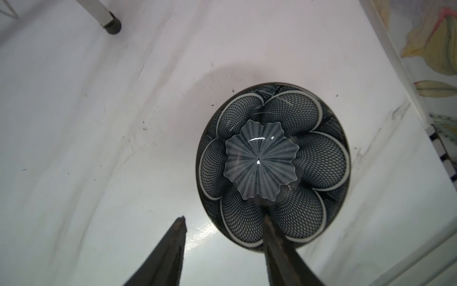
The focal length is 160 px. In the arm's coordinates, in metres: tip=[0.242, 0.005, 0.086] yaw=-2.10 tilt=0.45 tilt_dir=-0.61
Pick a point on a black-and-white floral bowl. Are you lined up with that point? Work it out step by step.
Black-and-white floral bowl: pixel (271, 163)
Going straight down, the gripper lands at: (219, 205)
Error right in the picture ≈ 0.055 m
Error up in the picture ≈ 0.022 m
Picture right, in the arm's axes = (cos(yaw), sin(yaw)) = (cos(-2.10), sin(-2.10)) = (-0.505, -0.863)
Picture up, in the arm's axes = (-sin(yaw), cos(yaw)) = (0.863, -0.505)
Move = error right × picture right + error up × picture up = 0.055 × (-0.505, -0.863) + 0.022 × (0.863, -0.505) = (-0.009, -0.059) m
Goal = tip + move = (0.242, 0.005) + (-0.009, -0.059) = (0.233, -0.054) m
Distance to move = √((-0.009)² + (-0.059)²) = 0.060 m
Lined up (within 0.02 m)? 0.060 ≥ 0.02, so no
